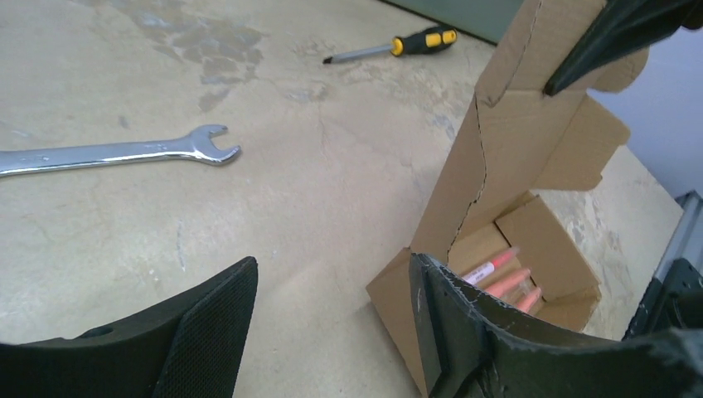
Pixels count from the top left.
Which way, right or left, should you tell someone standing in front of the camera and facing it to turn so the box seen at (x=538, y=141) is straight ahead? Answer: left
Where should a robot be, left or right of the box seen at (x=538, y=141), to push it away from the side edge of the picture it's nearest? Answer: right
